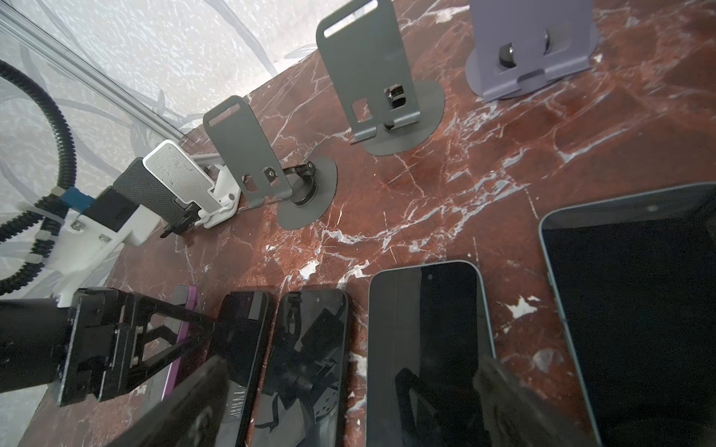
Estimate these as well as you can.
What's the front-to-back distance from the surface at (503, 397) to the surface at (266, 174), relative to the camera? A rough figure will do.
Approximately 6 inches.
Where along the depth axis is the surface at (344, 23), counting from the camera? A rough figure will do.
Approximately 7 inches.
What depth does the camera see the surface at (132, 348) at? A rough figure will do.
Approximately 7 inches.
